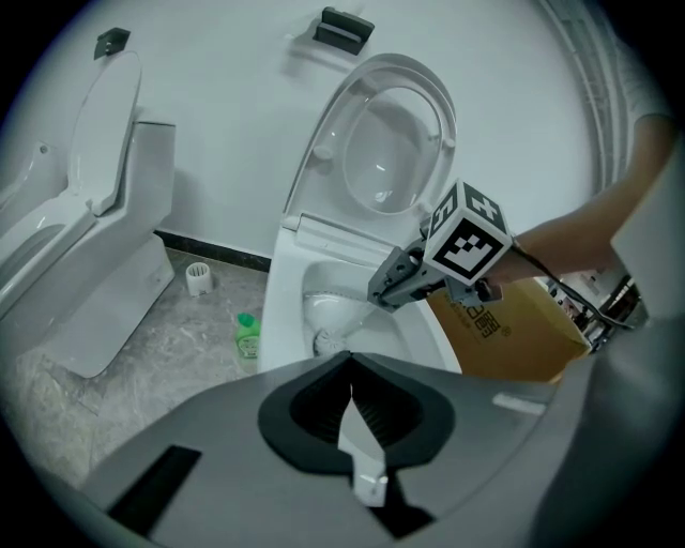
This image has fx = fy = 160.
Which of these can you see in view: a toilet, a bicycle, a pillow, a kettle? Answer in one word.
Toilet
depth of the small white cup seen at (198, 277)
Roughly is fine.
51 cm.
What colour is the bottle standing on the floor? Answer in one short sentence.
The bottle is green.
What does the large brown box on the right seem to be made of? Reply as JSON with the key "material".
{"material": "cardboard"}
